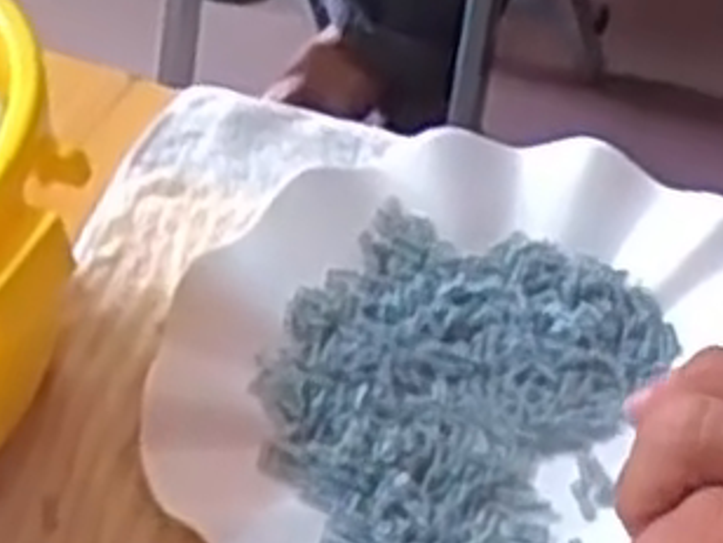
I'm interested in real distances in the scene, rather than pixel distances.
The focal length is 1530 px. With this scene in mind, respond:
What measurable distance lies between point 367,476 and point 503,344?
0.060 metres

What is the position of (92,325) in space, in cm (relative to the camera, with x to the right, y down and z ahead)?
(-8.1, 1.6, 47.2)

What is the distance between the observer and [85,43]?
1529mm

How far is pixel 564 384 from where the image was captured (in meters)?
0.439

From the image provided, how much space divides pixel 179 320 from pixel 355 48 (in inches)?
25.83

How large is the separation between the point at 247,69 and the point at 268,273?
95.7cm

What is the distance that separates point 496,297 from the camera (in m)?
0.460

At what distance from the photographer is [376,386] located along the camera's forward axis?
1.447 ft

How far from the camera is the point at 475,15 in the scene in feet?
3.528

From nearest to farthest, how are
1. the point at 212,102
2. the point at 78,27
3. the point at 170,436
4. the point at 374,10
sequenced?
the point at 170,436
the point at 212,102
the point at 374,10
the point at 78,27

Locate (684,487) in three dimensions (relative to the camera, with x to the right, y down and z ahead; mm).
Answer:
(75, 50, 349)

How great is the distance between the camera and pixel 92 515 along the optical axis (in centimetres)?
42.3

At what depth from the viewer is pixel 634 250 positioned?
48.7cm

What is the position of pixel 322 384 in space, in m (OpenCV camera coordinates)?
(-0.011, 0.032, 0.443)

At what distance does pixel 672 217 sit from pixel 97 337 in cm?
18.1

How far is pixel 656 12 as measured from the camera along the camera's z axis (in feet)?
4.123

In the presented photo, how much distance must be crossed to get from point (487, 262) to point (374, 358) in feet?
0.162

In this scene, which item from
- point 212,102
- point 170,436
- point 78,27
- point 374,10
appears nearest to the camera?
point 170,436

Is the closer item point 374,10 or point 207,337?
point 207,337

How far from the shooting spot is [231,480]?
41.6cm

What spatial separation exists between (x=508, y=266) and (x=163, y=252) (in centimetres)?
11.1

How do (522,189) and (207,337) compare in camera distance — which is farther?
(522,189)
